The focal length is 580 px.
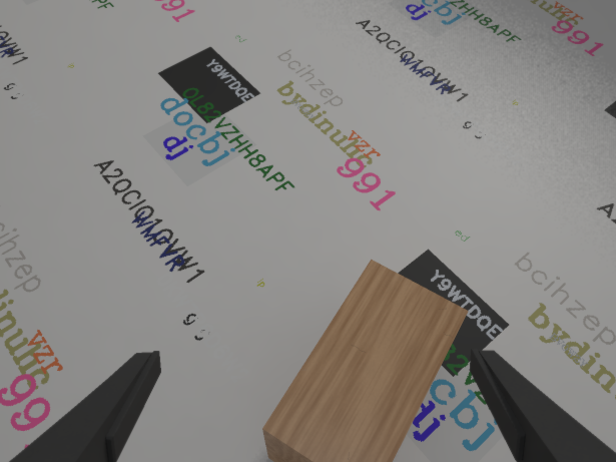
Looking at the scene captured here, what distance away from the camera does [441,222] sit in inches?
12.25

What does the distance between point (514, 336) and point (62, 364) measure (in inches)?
8.37

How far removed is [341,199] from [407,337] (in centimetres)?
11.4

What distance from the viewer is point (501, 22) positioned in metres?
0.40

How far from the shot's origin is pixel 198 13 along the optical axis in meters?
0.40

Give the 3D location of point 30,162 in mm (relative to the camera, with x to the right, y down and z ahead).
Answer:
(-157, -39, 328)

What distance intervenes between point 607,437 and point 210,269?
0.20 m

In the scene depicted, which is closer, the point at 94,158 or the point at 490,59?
the point at 94,158

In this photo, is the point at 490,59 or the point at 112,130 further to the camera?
the point at 490,59

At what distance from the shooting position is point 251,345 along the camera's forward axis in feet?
0.90

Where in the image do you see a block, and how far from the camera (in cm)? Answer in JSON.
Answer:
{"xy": [363, 384], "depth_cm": 21.2}

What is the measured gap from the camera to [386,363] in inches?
8.51

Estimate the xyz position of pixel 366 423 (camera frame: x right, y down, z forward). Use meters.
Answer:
(0.021, 0.068, 0.204)

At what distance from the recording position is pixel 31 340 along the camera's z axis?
27.3 centimetres

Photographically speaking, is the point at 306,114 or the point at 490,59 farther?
the point at 490,59

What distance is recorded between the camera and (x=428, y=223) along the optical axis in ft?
1.02

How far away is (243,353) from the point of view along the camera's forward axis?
10.66 inches

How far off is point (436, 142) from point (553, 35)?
0.14m
